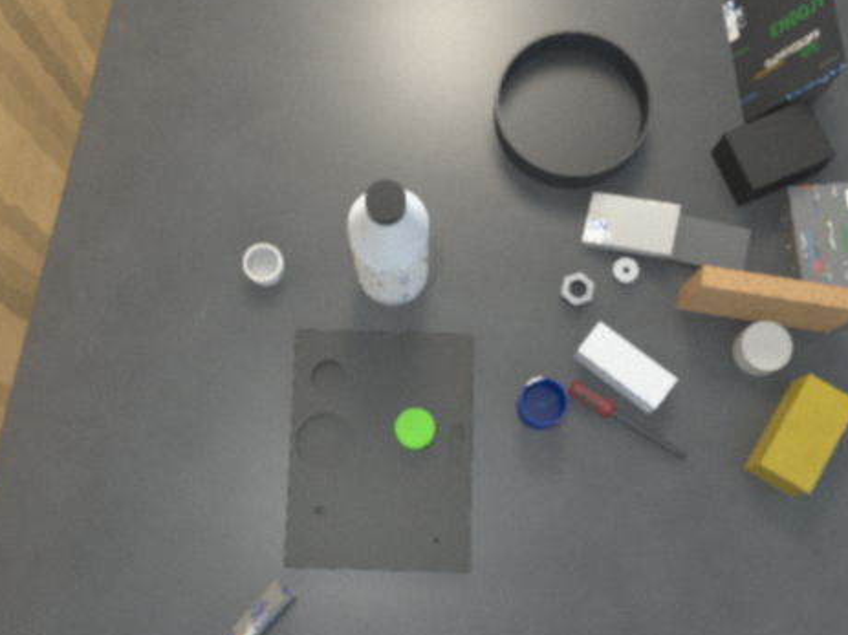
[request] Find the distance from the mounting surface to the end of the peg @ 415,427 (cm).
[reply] 2
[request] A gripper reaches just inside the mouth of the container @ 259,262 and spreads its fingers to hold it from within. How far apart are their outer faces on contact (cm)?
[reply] 3
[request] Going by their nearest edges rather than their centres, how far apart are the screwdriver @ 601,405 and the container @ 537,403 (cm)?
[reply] 1
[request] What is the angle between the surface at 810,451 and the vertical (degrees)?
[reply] 90
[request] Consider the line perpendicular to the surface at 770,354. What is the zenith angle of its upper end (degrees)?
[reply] 0
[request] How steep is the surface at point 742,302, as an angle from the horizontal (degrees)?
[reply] 90
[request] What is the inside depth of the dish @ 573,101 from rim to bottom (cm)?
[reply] 3
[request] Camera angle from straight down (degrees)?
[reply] 13
